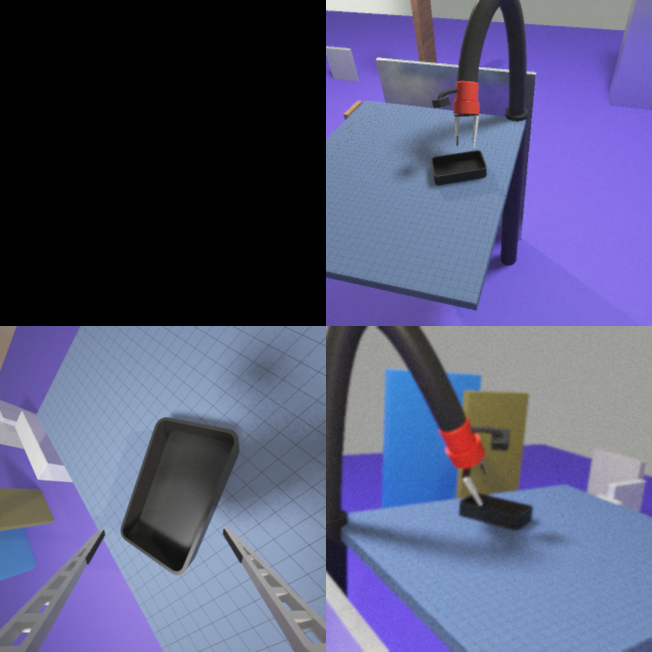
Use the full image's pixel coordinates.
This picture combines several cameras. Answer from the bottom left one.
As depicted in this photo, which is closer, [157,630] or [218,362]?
[218,362]

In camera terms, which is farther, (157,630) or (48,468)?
(48,468)

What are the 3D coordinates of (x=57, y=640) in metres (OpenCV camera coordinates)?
(-1.271, 1.824, 1.860)

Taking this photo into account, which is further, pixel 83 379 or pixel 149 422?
pixel 83 379

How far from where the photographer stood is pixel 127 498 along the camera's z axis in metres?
0.247

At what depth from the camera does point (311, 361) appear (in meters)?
0.150

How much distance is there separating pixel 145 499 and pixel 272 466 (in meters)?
0.158

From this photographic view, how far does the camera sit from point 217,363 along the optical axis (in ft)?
0.623

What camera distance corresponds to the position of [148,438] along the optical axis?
0.233 m

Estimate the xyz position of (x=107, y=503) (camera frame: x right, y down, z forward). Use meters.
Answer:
(-0.096, 0.025, 0.267)

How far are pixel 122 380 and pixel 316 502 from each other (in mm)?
310

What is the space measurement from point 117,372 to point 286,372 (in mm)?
245

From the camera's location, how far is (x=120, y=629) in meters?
1.426

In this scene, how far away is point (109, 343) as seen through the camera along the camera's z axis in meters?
0.280

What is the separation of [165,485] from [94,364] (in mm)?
283

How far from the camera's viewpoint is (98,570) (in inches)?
62.55

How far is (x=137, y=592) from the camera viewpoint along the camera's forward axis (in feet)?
0.761
